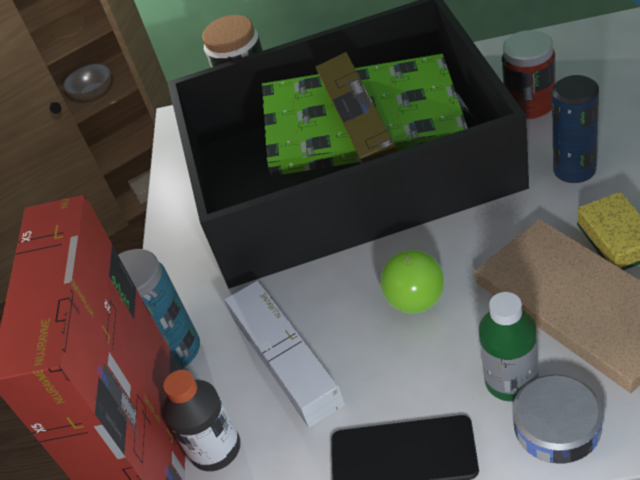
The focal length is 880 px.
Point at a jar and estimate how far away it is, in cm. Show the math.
Location: (530, 71)
Edges: (529, 30), (529, 118)
Span in pixels = 118 - 30 = 88 px
Physical span ~ 11.6 cm
Depth = focal length * physical span / span in pixels = 880 * 11.6 / 88 = 116.0 cm
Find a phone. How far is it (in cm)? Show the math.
Location: (407, 451)
Edges: (331, 447), (475, 447)
Span in pixels = 475 - 331 = 144 px
Physical span ~ 14.7 cm
Depth = focal length * physical span / span in pixels = 880 * 14.7 / 144 = 89.8 cm
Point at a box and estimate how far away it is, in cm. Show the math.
Location: (285, 354)
Edges: (266, 365), (302, 339)
Span in pixels = sqrt((302 - 266)**2 + (365 - 339)**2) = 44 px
Physical span ~ 4.8 cm
Depth = focal length * physical span / span in pixels = 880 * 4.8 / 44 = 96.0 cm
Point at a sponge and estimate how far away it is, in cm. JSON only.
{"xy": [612, 229], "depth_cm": 100.3}
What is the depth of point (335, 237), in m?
1.088
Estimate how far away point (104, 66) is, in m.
2.234
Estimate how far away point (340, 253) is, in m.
1.105
